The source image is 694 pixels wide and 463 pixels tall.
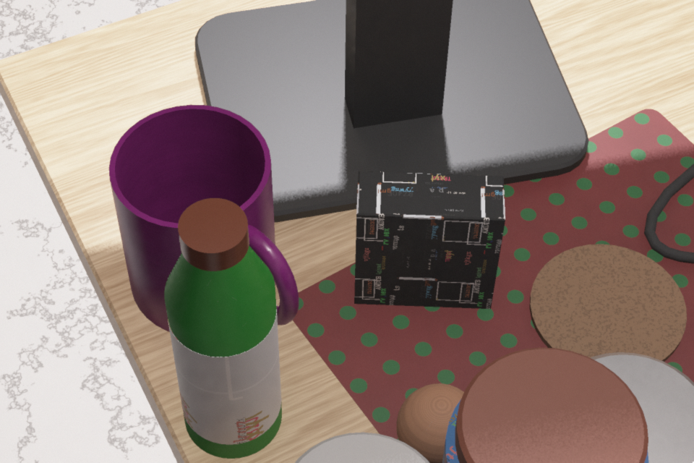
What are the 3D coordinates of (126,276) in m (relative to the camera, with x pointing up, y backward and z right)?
(-0.025, -0.779, -0.123)

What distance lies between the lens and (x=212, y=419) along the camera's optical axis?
680 mm

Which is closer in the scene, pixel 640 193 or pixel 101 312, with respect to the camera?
pixel 640 193

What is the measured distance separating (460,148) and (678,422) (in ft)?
0.730

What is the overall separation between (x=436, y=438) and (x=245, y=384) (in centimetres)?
9.8

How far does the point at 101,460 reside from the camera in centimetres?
142.3

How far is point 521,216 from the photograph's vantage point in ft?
2.648

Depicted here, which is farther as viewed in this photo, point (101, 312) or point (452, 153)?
point (101, 312)

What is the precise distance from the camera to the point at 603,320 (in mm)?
759

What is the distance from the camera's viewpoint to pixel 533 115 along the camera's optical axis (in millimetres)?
842

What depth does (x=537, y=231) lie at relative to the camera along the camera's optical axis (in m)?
0.801

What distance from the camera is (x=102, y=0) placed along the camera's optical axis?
1836 mm

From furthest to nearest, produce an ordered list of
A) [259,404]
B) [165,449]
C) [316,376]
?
[165,449] → [316,376] → [259,404]

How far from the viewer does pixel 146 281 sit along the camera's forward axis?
0.728 m

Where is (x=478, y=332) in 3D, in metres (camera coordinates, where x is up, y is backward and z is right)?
(-0.055, -0.758, 0.072)

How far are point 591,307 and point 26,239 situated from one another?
0.970 m
